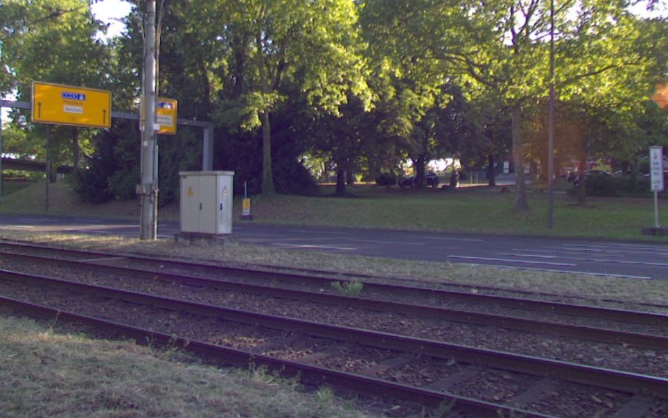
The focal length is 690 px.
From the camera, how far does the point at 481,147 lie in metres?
59.4

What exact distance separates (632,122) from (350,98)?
18.6m

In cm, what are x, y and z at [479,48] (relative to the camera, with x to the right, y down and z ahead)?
(659, -712, 3192)

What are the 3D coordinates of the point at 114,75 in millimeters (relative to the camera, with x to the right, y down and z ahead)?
(-16408, -9654, 50321)

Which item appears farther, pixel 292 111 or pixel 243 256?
pixel 292 111

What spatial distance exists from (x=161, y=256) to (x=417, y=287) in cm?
681

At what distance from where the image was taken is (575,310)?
9.22 m

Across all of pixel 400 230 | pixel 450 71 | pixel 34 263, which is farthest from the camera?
pixel 450 71

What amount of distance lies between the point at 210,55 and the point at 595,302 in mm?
34237

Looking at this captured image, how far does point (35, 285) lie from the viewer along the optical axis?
36.0ft

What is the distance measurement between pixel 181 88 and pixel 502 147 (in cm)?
3567

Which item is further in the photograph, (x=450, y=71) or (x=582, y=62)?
(x=450, y=71)

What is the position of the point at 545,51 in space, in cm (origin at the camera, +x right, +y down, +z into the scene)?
(973, -709, 3257)

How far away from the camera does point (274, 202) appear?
141ft

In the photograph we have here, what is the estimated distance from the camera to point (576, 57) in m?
29.0

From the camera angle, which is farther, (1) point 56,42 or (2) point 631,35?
(1) point 56,42

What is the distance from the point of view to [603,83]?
34.9 meters

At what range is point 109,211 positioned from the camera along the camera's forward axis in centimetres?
5035

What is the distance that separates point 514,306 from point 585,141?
31840 millimetres

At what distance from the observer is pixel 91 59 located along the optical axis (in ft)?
165

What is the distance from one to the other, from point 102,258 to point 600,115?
31676 millimetres

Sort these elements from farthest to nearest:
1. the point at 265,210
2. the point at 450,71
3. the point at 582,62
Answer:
the point at 265,210 → the point at 450,71 → the point at 582,62

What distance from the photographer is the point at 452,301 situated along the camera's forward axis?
10143mm
